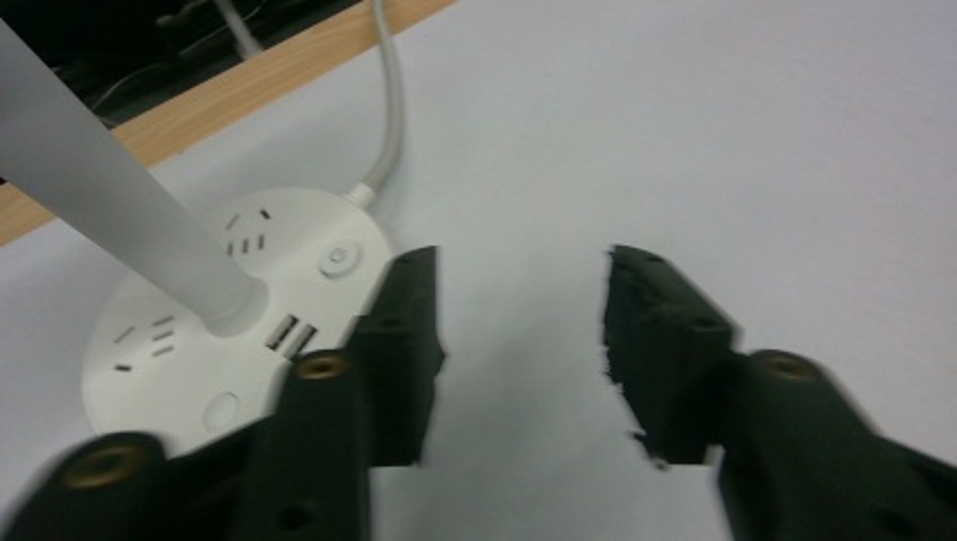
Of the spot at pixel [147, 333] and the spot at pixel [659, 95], the spot at pixel [659, 95] is lower.
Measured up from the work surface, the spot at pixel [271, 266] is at 1 inch.
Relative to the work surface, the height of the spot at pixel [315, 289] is 1 inch.
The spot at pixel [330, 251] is 1 inch above the work surface.
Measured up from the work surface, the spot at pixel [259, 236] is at 1 inch.
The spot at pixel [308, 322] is 1 inch above the work surface.
